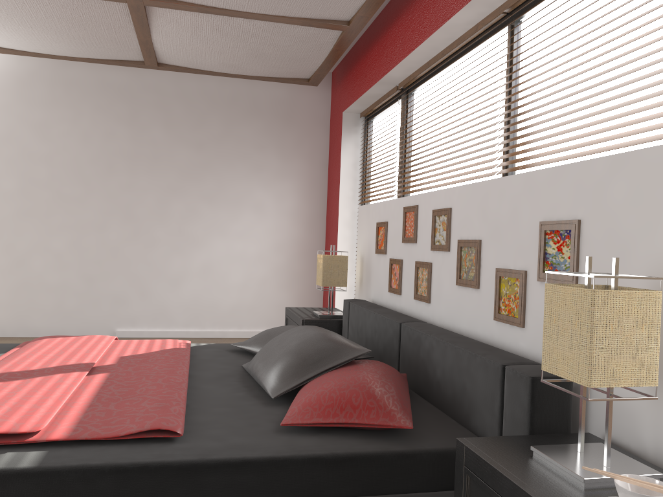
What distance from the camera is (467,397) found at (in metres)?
1.99

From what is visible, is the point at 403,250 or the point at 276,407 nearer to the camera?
the point at 276,407

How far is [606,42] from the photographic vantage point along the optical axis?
2.06m

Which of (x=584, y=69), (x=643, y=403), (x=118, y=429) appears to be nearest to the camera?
(x=643, y=403)

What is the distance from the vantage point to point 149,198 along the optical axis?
524 cm

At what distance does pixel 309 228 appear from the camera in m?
5.58

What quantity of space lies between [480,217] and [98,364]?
1.79 meters

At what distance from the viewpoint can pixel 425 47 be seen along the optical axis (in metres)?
3.38

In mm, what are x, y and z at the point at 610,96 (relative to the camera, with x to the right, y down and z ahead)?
(1028, -562, 2117)

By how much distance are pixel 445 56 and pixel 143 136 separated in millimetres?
2980

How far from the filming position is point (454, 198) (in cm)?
259

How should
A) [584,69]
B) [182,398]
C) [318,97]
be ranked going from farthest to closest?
1. [318,97]
2. [584,69]
3. [182,398]

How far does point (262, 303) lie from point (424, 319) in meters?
2.85

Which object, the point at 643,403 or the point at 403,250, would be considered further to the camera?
the point at 403,250

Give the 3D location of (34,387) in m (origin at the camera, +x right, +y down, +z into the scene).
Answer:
(-1.07, 0.50, 2.06)

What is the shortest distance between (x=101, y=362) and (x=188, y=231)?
279cm

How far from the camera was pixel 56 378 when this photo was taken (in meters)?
2.19

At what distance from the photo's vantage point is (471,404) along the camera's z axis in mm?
1969

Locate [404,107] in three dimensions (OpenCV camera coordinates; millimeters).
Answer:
(533, -1026, 4163)

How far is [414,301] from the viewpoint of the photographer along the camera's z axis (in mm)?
3013

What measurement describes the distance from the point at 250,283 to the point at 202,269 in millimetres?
464

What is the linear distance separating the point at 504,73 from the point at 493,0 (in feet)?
1.14

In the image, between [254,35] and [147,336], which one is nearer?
[254,35]
